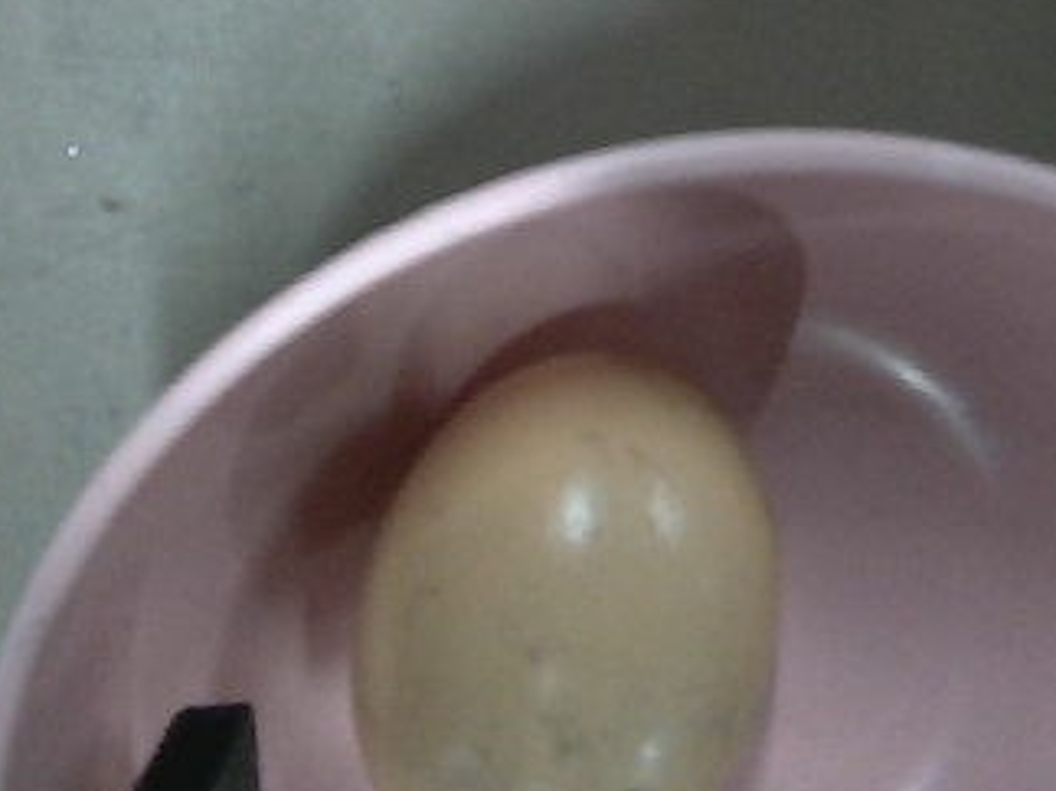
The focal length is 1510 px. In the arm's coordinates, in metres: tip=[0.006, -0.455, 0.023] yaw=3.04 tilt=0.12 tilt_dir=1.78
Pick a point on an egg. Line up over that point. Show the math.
Egg: pixel (570, 586)
Where the gripper would land: (707, 734)
Gap right in the image ≈ -0.014 m
Gap up in the image ≈ 0.024 m
Image right, in the arm's axes = (cos(yaw), sin(yaw)) = (cos(3.04), sin(3.04)) = (-0.995, 0.101)
Image up, in the arm's axes = (-sin(yaw), cos(yaw)) = (-0.101, -0.995)
Move = gap right × image right + gap up × image up = -0.014 × (-0.995, 0.101) + 0.024 × (-0.101, -0.995) = (0.012, -0.025) m
Target = tip + move = (0.006, -0.455) + (0.012, -0.025) = (0.018, -0.480) m
Distance to move = √(0.012² + (-0.025)²) = 0.028 m
Lined up before the move (within 0.02 m)? 0.028 ≥ 0.02, so no
